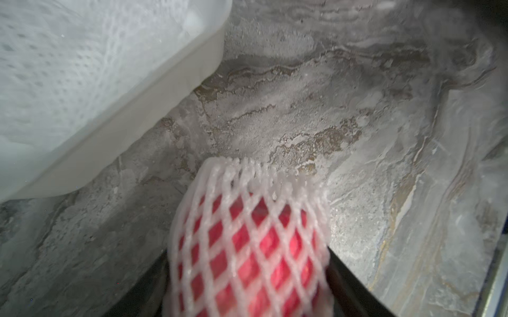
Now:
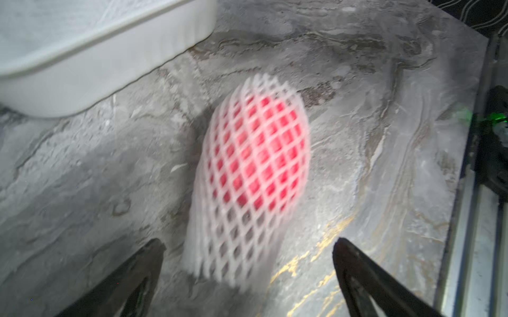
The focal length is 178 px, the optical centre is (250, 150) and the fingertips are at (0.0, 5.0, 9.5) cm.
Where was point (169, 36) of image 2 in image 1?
[171, 90]
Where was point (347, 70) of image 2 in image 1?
[377, 99]
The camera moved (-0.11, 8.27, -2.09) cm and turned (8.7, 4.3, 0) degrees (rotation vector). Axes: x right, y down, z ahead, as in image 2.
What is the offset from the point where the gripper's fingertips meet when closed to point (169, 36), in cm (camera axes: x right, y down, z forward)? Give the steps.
In image 1: (171, 90)
Lens distortion: small
Corrected for the turn = (171, 90) rotated by (-8.7, -4.3, 0) degrees = (158, 117)
Shift in y = 117 - 36 = 81 px
Pixels from centre = 117 - 150 = -33 px
Depth = (focal length * move down - pixels from centre * move ahead) / shift = (178 * 8.27 - (-33) * (-2.09)) / 81 = (1472.06 - 68.97) / 81 = 1403.09 / 81 = 17.3 cm
Right of the camera ~ -7.8 cm
Down from the camera ~ -10.4 cm
From the fingertips = (right, down, depth) - fingertips = (-7.8, -10.4, 17.3) - (0.0, 5.0, 9.5) = (-7.8, -15.4, 7.8) cm
Between the fingers? no
